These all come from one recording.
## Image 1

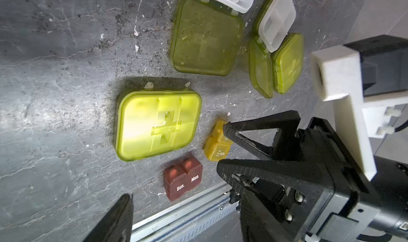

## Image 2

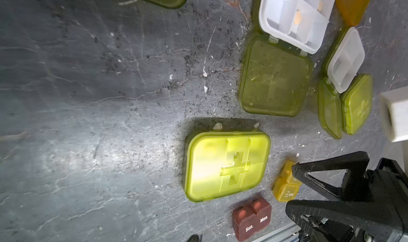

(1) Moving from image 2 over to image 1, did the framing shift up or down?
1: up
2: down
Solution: 2: down
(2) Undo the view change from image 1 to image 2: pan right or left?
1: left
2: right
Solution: 2: right
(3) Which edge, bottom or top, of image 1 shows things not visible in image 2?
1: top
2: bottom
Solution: 2: bottom
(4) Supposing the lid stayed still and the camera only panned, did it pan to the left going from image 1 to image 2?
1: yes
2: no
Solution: 1: yes
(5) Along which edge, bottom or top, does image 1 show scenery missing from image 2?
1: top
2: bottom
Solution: 2: bottom
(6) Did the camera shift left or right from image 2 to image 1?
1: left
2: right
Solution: 2: right
